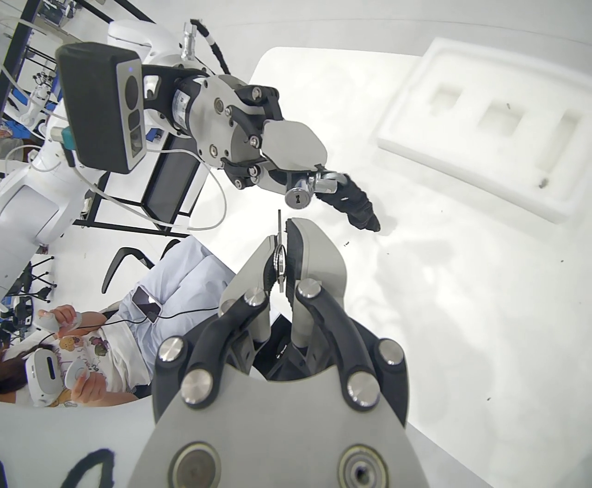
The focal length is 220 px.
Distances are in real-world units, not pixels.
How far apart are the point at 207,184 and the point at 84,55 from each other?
60.3cm

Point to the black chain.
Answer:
[354,203]

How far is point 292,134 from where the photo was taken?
166 mm

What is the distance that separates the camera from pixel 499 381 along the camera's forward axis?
297 mm

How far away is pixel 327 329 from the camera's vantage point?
7.3 centimetres

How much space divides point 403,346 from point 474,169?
0.31 meters

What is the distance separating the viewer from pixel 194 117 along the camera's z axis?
19.5 cm

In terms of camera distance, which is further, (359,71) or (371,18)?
(371,18)

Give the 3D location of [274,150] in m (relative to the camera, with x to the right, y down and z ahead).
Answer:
(-0.010, -0.060, 0.153)

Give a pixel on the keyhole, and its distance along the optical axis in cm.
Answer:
[297,199], 16.6 cm

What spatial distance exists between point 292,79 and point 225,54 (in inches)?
68.03

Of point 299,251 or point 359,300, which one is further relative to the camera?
point 359,300

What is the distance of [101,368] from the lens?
2.159ft

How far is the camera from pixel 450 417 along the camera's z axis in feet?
1.05

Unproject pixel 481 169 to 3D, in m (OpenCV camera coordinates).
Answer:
(0.295, -0.100, 0.314)

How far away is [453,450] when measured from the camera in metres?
0.31

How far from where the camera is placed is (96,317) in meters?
0.78

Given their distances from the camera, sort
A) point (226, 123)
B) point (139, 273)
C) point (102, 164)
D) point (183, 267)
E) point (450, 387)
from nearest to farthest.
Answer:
point (102, 164)
point (226, 123)
point (450, 387)
point (183, 267)
point (139, 273)

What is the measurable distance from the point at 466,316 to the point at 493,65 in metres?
0.41
